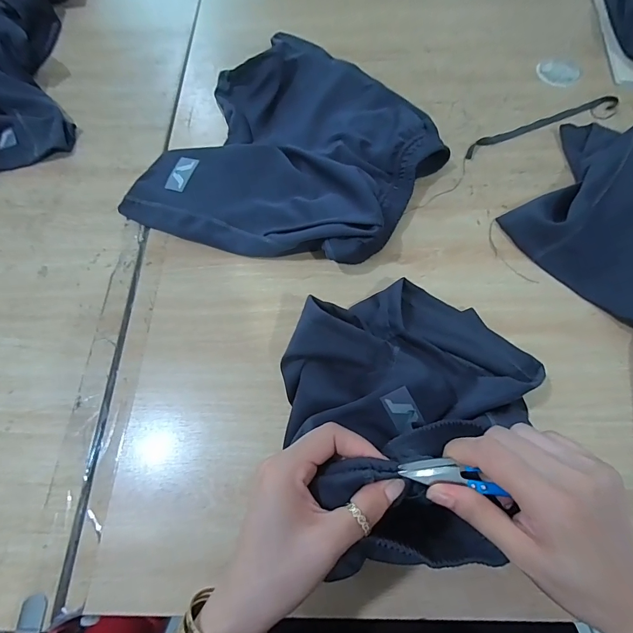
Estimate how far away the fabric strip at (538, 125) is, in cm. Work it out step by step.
Edges: (467, 149), (618, 103)
Actual span ≈ 22.6 cm
Span in pixels = √((618 - 467)² + (149 - 103)²) = 158 px
Focal length ≈ 370 px
Depth = focal length · actual span / span in pixels = 370 · 22.6 / 158 = 52.9 cm
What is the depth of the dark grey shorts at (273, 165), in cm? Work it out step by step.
Edges: (355, 64), (218, 248)
Actual span ≈ 31.1 cm
Span in pixels = √((355 - 218)² + (248 - 64)²) = 229 px
Depth = focal length · actual span / span in pixels = 370 · 31.1 / 229 = 50.2 cm
